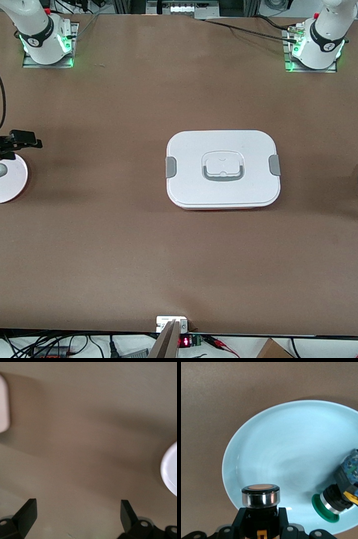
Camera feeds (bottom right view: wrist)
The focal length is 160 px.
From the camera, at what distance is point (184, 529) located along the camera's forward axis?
0.276 m

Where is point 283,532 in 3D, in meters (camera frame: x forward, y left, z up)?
(0.111, -0.010, -0.058)

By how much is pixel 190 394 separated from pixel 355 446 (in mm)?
176

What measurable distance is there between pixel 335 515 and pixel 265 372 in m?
0.165

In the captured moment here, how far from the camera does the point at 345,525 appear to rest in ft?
0.658

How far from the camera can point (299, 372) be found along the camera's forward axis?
14.3 centimetres

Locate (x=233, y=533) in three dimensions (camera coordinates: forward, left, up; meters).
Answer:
(0.114, 0.026, -0.059)

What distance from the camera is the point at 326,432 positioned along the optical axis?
0.529 feet

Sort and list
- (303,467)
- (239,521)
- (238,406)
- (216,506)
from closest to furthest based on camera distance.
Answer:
(239,521), (238,406), (303,467), (216,506)

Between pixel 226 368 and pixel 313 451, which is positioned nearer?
pixel 226 368

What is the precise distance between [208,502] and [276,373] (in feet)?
0.643

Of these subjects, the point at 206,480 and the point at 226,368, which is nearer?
the point at 226,368

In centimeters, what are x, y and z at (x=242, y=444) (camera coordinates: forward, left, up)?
(17.3, 2.9, 0.7)

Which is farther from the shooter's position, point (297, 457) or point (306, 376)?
point (297, 457)

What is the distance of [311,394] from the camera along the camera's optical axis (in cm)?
15.0

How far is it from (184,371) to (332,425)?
151 millimetres

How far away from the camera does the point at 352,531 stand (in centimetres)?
22.7

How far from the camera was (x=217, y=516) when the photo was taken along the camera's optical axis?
0.249 metres

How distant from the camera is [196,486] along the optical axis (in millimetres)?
224

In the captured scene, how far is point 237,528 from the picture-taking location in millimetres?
123

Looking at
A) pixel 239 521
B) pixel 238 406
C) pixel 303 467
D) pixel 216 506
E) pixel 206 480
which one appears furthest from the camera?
pixel 216 506

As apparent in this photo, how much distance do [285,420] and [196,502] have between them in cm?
18.5

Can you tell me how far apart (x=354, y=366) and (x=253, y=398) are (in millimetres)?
92
